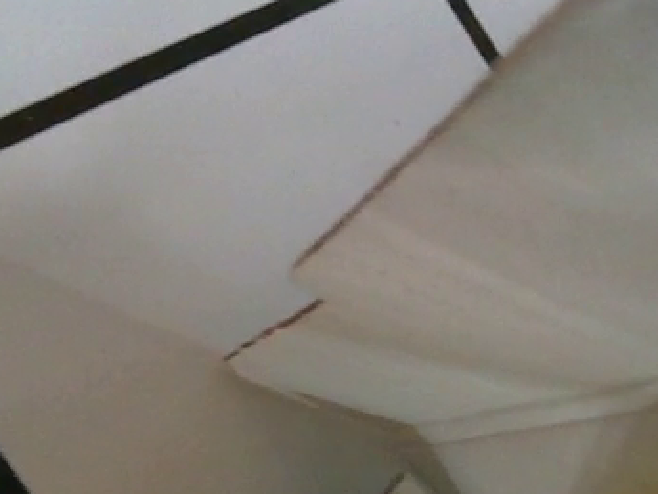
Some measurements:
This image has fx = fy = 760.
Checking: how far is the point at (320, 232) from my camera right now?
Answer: 113 mm
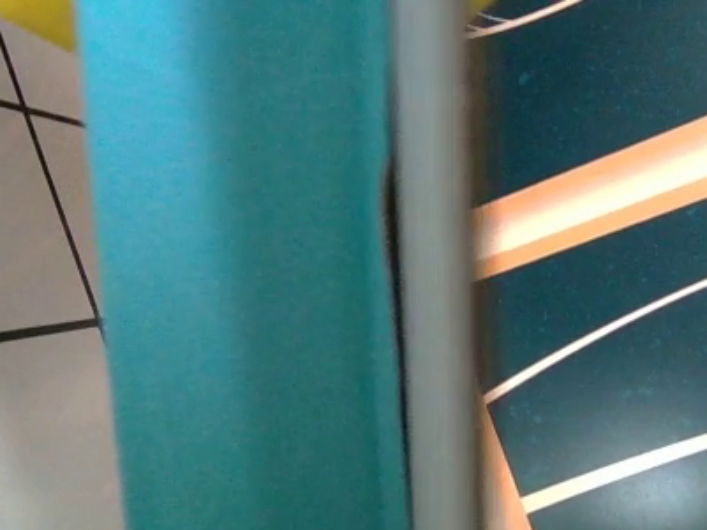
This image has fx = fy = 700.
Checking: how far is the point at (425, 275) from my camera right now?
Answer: 55 mm
